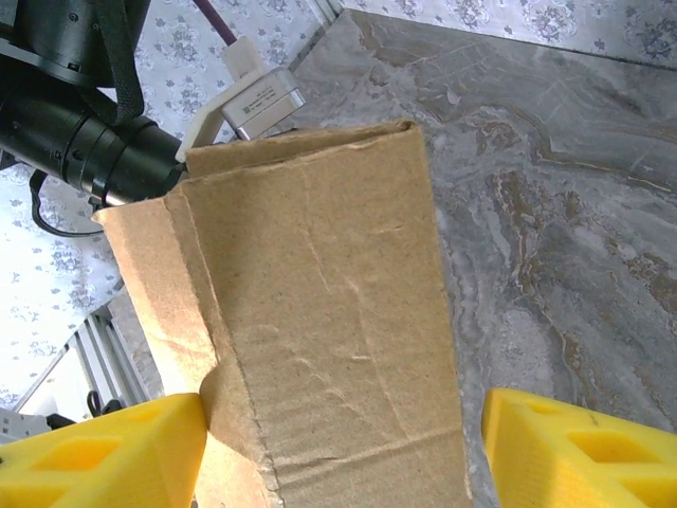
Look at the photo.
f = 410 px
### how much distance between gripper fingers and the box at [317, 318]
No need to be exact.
Approximately 1 inch.

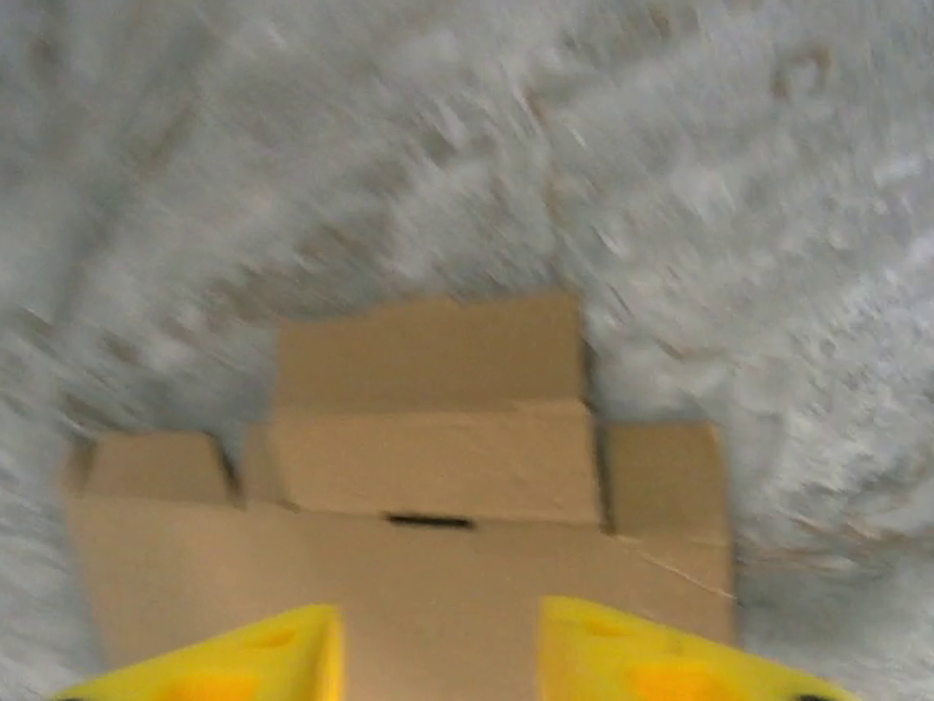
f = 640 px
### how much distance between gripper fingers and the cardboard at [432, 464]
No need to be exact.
Approximately 6 inches.

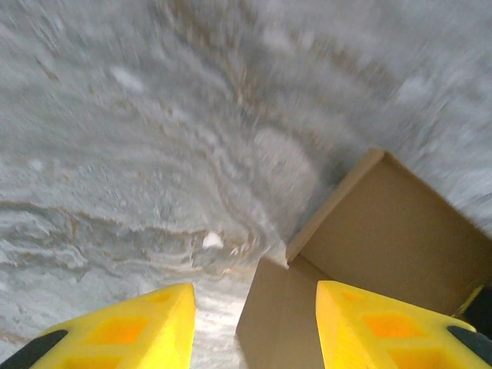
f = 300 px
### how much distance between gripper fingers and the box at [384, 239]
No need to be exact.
Approximately 11 inches.

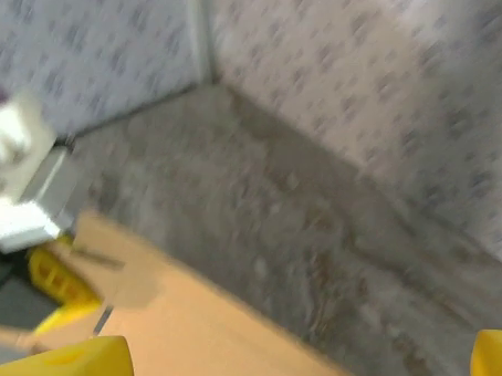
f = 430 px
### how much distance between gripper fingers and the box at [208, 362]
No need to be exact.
Approximately 9 inches.

